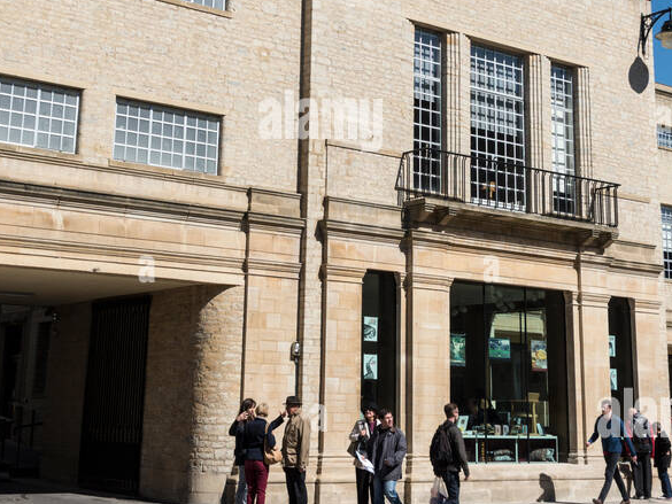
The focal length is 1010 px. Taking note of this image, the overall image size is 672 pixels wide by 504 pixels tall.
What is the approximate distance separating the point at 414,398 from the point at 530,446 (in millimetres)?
3861

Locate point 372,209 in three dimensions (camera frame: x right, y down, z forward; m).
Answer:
(0.73, -0.86, 20.15)

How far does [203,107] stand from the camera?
60.9 ft

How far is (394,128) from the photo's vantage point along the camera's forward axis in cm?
2082

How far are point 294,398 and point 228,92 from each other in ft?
20.3

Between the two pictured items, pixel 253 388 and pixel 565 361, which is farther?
pixel 565 361

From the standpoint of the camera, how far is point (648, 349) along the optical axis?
24336mm

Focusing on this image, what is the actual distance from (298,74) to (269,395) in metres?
6.28

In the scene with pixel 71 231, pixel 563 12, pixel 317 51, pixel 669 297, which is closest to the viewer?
pixel 71 231

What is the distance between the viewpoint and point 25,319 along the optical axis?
26326 mm

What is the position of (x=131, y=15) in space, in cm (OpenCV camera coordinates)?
(-368, -425, 1790)

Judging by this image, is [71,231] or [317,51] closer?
[71,231]

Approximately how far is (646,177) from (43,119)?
14864 mm

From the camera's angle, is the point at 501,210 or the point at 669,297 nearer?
the point at 501,210

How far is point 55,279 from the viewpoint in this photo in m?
18.3

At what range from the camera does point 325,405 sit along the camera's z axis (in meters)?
19.1

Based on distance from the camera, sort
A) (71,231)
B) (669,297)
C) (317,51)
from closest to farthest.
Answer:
(71,231), (317,51), (669,297)

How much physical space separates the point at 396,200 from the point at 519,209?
3.37 meters

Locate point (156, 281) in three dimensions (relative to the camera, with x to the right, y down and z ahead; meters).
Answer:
(-3.28, 0.53, 18.58)

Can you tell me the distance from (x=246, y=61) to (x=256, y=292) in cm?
443

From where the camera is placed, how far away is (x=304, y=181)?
19.5m

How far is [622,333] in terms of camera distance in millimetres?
24439

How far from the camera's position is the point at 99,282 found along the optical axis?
18.6m
